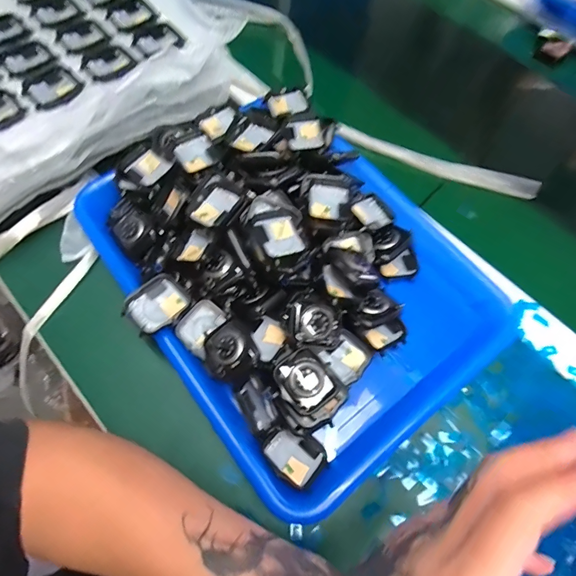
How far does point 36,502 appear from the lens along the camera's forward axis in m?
0.21

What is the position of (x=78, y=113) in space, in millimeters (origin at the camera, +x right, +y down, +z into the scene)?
(-177, -147, 314)

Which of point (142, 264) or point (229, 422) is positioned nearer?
point (229, 422)

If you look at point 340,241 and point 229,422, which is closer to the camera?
point 229,422

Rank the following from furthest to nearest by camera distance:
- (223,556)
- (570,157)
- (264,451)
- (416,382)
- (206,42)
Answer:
(570,157), (206,42), (416,382), (264,451), (223,556)

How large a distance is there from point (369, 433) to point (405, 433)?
28mm

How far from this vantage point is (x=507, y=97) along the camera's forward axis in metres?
0.81

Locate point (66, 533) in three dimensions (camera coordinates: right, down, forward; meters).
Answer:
(-0.123, 0.136, 0.207)

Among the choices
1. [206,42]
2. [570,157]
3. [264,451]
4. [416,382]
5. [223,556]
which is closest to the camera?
[223,556]

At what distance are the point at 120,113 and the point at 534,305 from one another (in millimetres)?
414

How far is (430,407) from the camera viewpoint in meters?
0.28

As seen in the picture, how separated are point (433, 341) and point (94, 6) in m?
0.47

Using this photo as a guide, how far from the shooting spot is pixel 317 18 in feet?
3.06

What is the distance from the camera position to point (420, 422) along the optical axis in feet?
0.89

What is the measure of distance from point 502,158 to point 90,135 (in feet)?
2.97

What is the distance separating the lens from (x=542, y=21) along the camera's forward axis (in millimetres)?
510

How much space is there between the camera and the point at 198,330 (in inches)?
11.71

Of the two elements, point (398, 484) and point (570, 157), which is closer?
point (398, 484)

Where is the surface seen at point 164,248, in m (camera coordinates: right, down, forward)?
(-0.096, -0.031, 0.291)

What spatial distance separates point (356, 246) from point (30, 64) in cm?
34.5

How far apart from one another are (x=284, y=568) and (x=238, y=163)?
0.956 feet

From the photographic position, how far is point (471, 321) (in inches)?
12.52

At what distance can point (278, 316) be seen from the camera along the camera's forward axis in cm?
29.6
